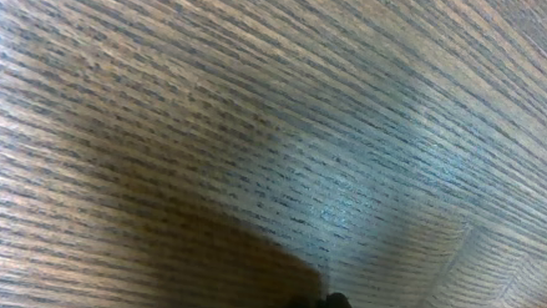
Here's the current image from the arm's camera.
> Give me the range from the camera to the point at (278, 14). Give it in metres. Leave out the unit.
0.071
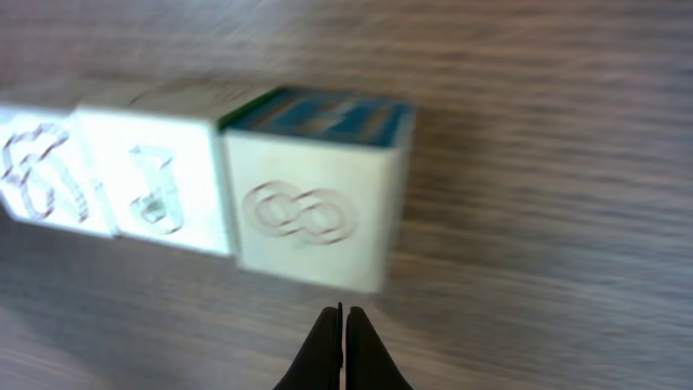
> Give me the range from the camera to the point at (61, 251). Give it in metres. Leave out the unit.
0.141
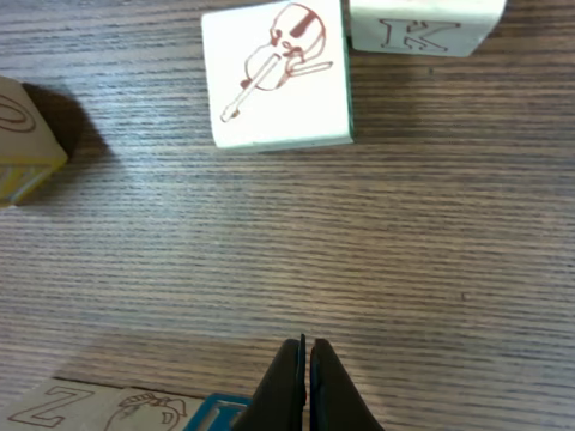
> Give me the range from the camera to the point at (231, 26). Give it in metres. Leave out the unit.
0.083
